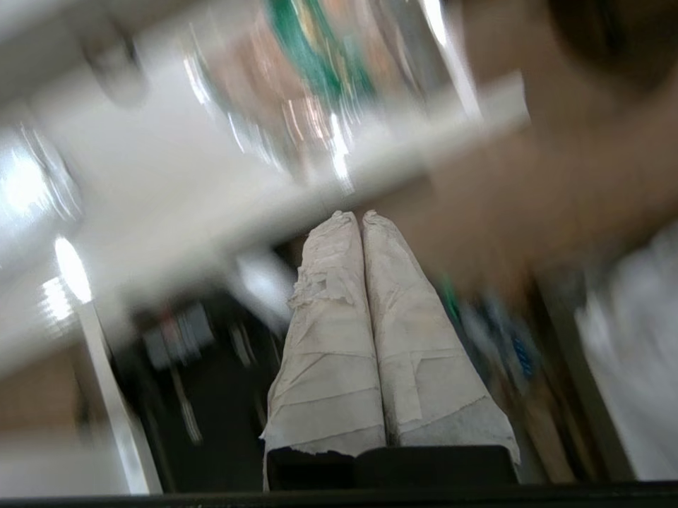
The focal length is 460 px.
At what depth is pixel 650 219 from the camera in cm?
110.6

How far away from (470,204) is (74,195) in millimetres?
821

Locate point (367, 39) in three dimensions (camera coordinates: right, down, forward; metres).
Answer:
(0.034, -0.261, 0.550)

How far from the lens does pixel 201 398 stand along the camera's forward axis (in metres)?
0.85

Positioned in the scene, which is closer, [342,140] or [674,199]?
[342,140]

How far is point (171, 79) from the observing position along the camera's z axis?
59.7cm

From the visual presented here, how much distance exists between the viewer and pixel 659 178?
1091 millimetres

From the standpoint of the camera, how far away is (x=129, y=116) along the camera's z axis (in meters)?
0.60

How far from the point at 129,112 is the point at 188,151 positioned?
0.09 m

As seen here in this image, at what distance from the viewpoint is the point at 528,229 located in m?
1.09

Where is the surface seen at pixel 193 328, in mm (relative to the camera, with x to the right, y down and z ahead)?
(-272, 139, 830)

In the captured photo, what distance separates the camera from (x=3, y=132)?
59.8cm

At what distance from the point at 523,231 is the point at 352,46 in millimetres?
719

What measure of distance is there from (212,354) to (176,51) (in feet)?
1.72

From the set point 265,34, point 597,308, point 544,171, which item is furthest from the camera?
point 544,171

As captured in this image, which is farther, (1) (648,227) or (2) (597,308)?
(1) (648,227)

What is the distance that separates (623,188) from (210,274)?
3.177 ft

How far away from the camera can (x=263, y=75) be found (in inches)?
21.83

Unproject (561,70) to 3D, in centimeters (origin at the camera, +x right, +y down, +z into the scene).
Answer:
(50.0, -41.4, 103.3)

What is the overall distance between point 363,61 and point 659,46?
0.88 meters

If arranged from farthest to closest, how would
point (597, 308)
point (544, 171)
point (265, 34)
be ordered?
point (544, 171) > point (597, 308) > point (265, 34)

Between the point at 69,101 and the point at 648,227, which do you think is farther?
the point at 648,227

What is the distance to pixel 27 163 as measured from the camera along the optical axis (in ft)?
1.99
